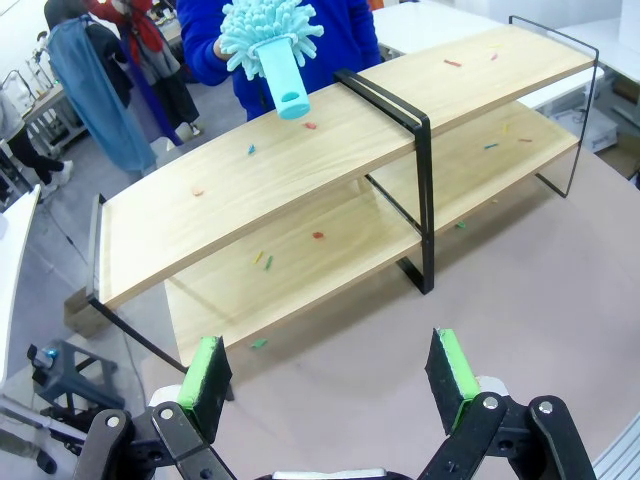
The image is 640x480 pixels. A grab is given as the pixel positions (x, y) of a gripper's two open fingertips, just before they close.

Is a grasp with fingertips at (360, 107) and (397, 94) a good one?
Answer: Yes

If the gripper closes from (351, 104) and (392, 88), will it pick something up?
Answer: Yes

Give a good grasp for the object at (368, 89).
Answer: [[357, 108], [396, 91]]

